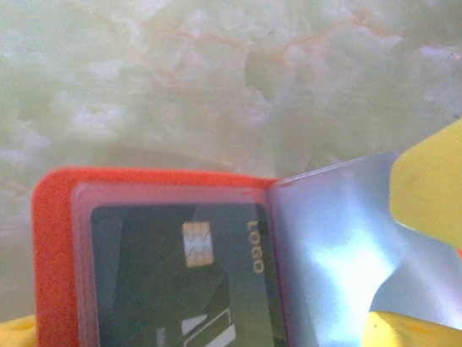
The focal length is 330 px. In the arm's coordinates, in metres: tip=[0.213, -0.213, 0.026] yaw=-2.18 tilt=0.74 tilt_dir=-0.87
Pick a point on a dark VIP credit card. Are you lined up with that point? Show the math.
Dark VIP credit card: pixel (192, 337)
Where the gripper would land, going straight down: (220, 307)
Offset right in the image ~ -0.009 m
Offset up in the image ~ -0.006 m
Image right, in the arm's axes = (cos(yaw), sin(yaw)) = (cos(-2.18), sin(-2.18)) = (-0.572, -0.820)
Image up, in the arm's axes = (-sin(yaw), cos(yaw)) = (0.820, -0.572)
Move = offset right * image right + offset up * image up = -0.009 * (-0.572, -0.820) + (-0.006) * (0.820, -0.572) = (0.000, 0.011) m
New position = tip + move = (0.213, -0.213) + (0.000, 0.011) = (0.213, -0.202) m
Length of the move = sqrt(0.000**2 + 0.011**2) = 0.011 m
Lined up (within 0.02 m)? 0.011 < 0.02, so yes
